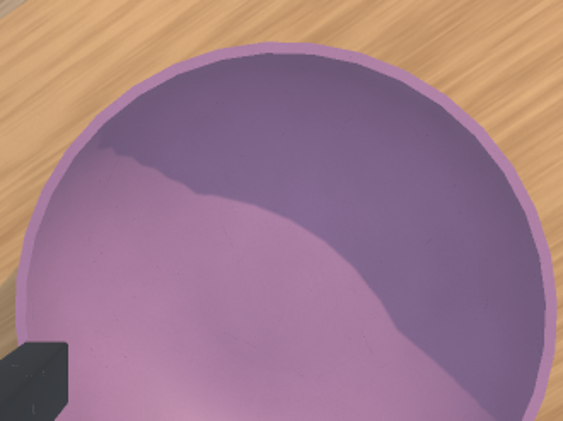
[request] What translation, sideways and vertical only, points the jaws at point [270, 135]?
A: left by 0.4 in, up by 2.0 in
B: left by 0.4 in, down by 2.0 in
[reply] A
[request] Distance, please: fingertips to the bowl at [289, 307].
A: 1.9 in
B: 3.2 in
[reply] B
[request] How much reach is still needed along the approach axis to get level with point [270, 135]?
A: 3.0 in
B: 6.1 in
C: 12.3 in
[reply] A
